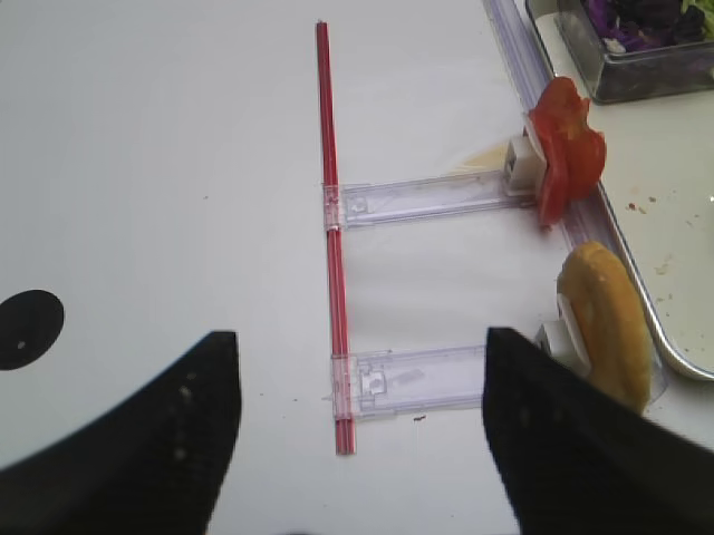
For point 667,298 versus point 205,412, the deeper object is point 667,298.
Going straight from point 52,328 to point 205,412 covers 34 centimetres.
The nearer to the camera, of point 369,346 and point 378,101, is point 369,346.
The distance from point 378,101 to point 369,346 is 22 centimetres.
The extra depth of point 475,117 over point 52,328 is 6 centimetres.
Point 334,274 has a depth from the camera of 38 centimetres.
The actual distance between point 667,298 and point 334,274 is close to 21 centimetres.
